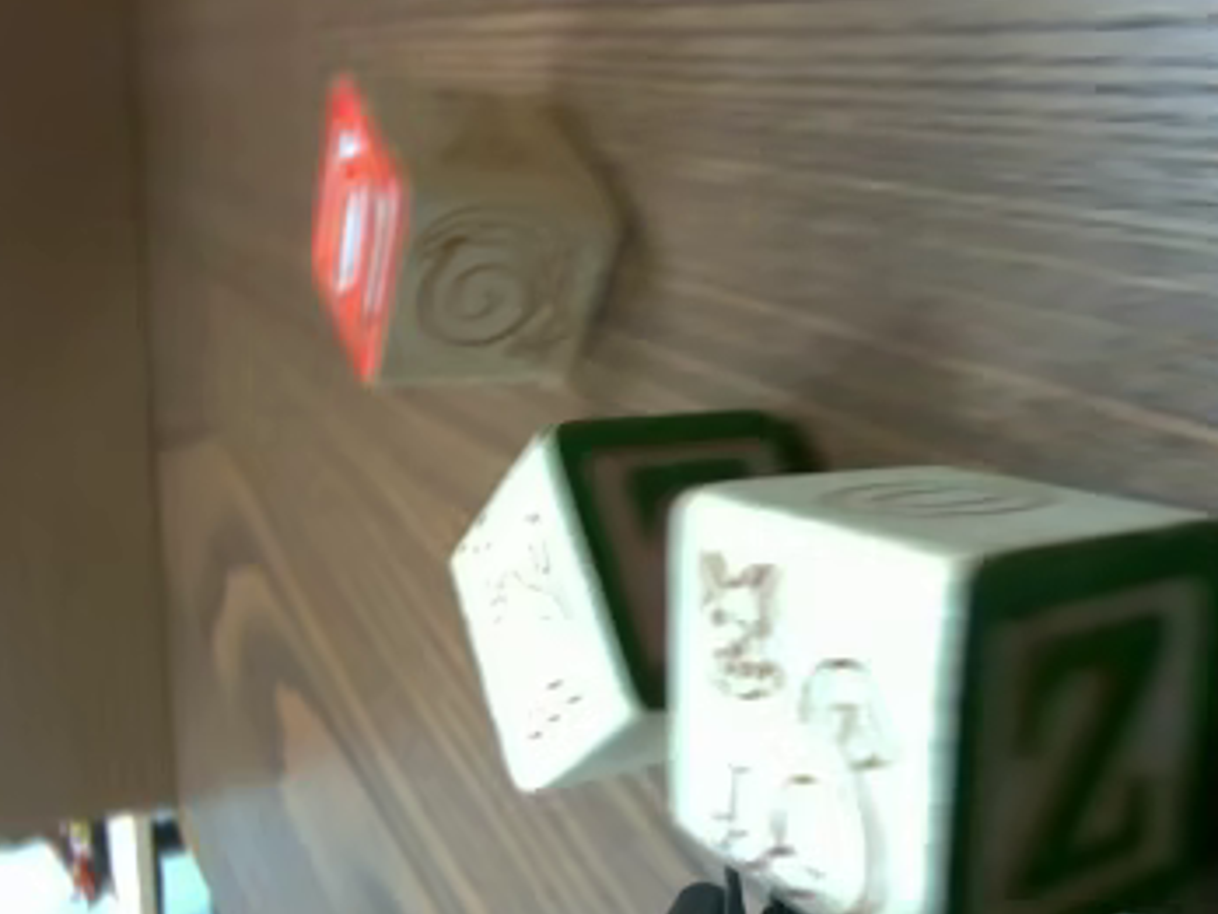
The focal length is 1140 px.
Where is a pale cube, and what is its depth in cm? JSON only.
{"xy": [950, 625], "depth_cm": 7.0}
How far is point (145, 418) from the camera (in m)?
0.492
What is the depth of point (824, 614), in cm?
7.8
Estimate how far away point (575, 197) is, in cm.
14.8
